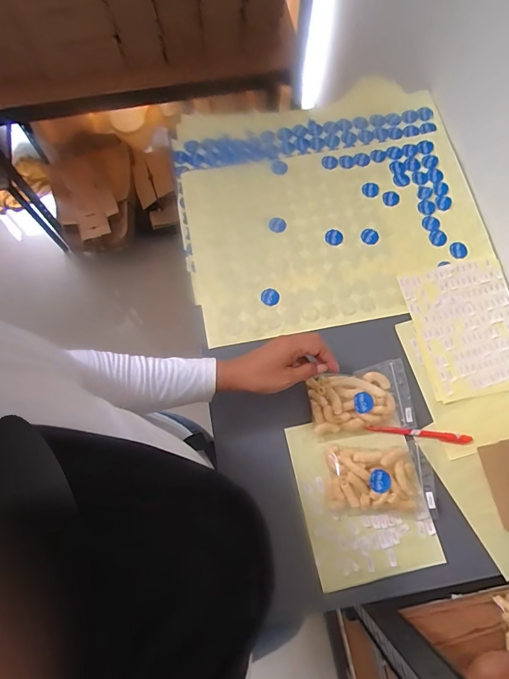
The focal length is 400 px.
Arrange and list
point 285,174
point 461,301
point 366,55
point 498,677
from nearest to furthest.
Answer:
point 498,677 → point 461,301 → point 285,174 → point 366,55

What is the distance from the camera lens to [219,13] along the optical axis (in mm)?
941

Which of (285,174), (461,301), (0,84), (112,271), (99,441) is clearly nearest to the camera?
(99,441)

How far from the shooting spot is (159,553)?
25.6 centimetres

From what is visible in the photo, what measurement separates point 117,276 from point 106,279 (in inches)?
2.21

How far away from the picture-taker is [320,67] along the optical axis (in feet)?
4.120

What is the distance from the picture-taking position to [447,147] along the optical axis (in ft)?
2.291

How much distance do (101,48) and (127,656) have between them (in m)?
1.144

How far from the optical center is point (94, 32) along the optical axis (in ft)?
2.907

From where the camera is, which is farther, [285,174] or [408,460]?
[285,174]

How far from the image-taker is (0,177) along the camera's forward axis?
3.587ft

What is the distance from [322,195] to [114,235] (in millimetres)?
877

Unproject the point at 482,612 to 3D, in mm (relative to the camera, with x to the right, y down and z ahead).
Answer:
(292, 350, 517)

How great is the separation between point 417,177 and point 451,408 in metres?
0.394

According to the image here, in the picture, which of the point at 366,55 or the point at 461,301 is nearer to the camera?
the point at 461,301

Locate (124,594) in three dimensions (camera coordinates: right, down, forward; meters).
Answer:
(-0.075, 0.148, 0.234)

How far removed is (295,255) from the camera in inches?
25.55

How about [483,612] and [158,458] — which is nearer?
[158,458]

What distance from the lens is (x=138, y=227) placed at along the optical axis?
144.8cm

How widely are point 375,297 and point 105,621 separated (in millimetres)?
535

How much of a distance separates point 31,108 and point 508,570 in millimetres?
1276

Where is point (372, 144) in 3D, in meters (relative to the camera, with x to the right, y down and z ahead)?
(0.207, -0.341, 0.707)

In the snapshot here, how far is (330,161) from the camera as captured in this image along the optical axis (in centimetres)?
69.5
